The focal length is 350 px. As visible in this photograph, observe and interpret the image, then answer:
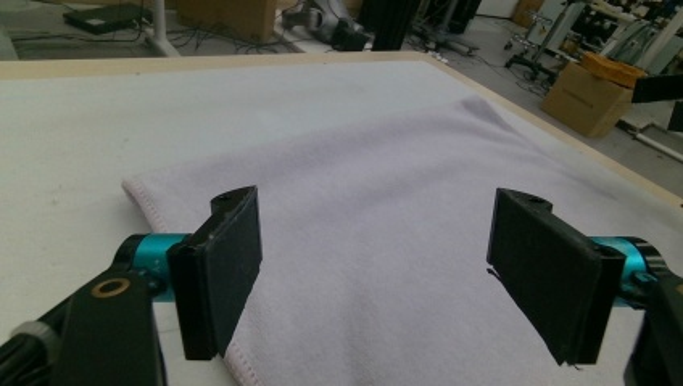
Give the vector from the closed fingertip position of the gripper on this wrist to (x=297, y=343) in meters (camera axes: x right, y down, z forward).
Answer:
(-0.029, 0.058, 0.039)

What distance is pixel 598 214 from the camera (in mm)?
308

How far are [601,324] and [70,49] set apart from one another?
201.5 cm

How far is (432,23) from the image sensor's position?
10.866ft

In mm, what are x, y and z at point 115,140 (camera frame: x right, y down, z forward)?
(-143, -33, 219)

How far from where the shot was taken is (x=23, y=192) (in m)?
0.17

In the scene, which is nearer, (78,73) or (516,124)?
(78,73)

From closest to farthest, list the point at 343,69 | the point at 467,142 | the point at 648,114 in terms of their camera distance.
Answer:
the point at 467,142
the point at 343,69
the point at 648,114

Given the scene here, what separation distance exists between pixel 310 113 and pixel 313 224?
5.33 inches

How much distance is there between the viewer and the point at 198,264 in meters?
0.07

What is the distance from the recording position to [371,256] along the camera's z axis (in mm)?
202

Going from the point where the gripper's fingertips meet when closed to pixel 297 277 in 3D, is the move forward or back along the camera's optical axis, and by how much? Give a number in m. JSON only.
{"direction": "forward", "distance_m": 0.064}

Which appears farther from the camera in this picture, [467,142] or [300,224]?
[467,142]

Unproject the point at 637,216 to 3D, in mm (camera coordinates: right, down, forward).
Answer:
(276, 22, 324)

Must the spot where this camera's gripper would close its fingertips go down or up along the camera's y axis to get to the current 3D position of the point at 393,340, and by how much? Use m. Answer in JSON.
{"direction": "down", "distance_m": 0.063}

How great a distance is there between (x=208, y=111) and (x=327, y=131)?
0.313 feet

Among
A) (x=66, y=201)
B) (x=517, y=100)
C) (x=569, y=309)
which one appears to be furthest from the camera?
(x=517, y=100)

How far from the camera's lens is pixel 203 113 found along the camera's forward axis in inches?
10.57

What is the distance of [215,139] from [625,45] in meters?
3.74

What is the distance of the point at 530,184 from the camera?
1.042 feet

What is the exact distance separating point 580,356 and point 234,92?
11.87 inches

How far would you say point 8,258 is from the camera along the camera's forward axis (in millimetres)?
148

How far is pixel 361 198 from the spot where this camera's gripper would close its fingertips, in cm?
12.6

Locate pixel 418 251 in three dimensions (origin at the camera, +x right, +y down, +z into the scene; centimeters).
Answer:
(4.7, 3.6, 21.4)

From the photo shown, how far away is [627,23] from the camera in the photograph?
299.1 centimetres

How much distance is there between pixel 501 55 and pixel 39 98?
159.23 inches

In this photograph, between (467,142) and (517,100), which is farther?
(517,100)
